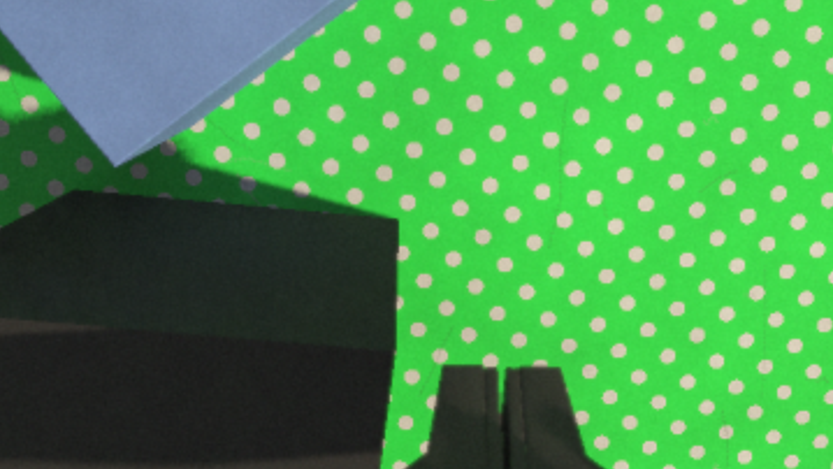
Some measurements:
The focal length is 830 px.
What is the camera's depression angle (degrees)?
75°
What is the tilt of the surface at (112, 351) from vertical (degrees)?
54°
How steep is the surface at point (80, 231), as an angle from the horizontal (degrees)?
90°
